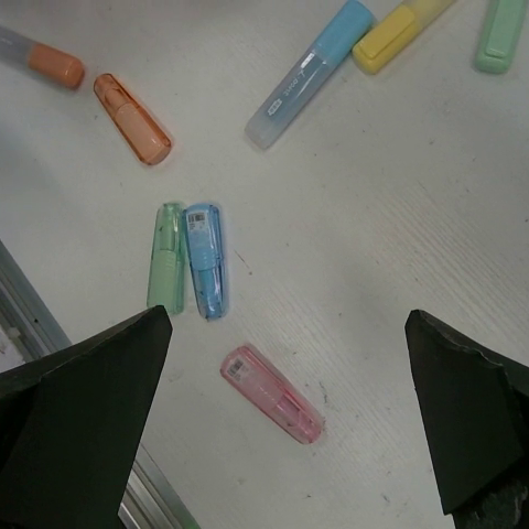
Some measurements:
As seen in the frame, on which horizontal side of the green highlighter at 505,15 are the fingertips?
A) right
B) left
B
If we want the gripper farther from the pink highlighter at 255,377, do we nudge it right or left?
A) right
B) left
A
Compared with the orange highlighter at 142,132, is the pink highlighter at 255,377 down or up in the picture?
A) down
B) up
A
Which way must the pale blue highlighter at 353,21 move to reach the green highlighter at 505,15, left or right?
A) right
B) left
A
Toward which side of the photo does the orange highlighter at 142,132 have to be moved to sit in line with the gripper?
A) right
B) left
A
